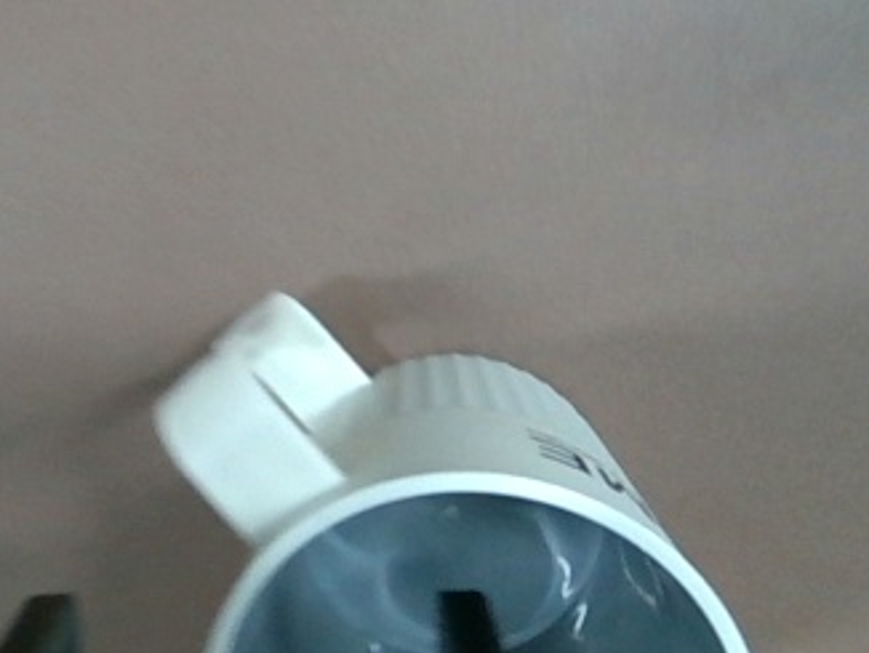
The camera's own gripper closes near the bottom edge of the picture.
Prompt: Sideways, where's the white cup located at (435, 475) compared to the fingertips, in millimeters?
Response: right: 27

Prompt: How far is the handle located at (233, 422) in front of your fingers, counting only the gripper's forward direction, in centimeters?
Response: 1.5

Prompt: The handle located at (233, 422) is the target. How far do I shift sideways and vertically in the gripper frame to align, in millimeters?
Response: left: 5, up: 31

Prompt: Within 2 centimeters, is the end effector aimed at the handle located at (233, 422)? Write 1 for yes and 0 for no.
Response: 0

